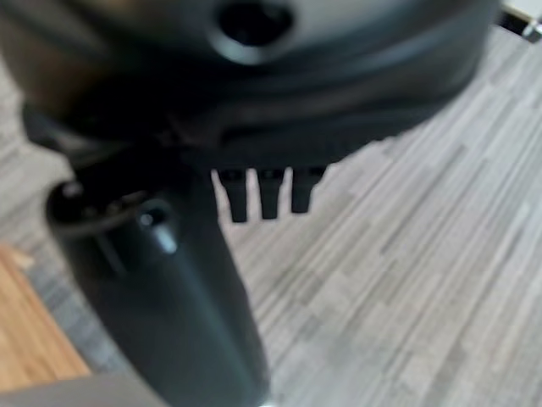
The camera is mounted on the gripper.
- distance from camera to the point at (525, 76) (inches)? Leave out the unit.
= 42.2
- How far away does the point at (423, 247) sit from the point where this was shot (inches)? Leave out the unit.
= 29.4
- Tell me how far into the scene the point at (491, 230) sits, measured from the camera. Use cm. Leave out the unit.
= 78.0
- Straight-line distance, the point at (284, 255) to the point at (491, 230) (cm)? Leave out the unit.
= 64.4
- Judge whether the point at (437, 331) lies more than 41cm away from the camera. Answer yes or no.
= Yes
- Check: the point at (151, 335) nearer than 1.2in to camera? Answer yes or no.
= No
